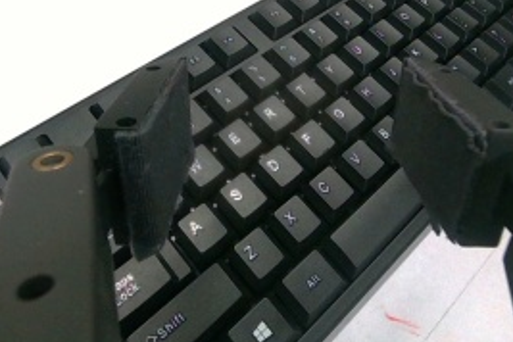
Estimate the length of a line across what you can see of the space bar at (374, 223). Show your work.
Actual span ≈ 1.7 cm
Edges: (359, 207), (391, 240)
Span in pixels = √((391 − 359)² + (240 − 207)²) = 46 px
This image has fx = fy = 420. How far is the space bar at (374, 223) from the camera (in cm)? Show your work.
Distance = focal length × actual span / span in pixels = 420 × 1.7 / 46 = 15.5 cm
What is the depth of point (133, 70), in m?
0.198
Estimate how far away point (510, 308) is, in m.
0.162
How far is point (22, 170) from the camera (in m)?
0.074
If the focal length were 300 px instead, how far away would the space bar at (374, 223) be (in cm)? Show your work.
Distance = focal length × actual span / span in pixels = 300 × 1.7 / 46 = 11.1 cm
